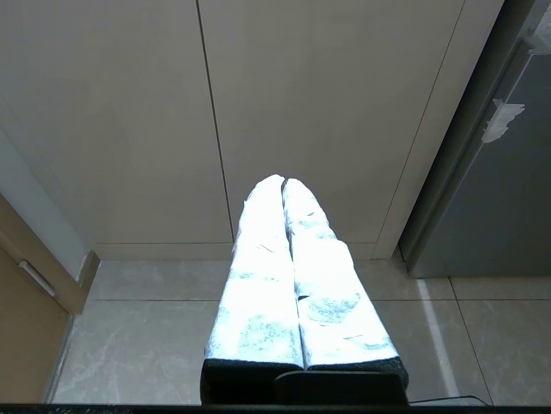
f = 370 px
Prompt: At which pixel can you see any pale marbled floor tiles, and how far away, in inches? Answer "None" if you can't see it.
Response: column 512, row 338, 44.7in

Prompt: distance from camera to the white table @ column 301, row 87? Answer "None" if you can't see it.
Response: None

